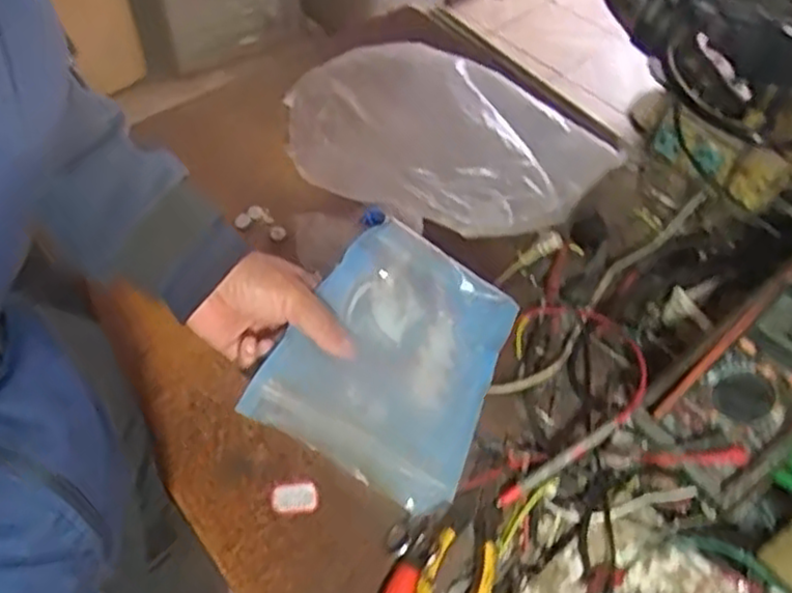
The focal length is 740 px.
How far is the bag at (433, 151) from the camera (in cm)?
75.5
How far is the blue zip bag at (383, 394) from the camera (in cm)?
55.5
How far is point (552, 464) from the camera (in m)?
0.60
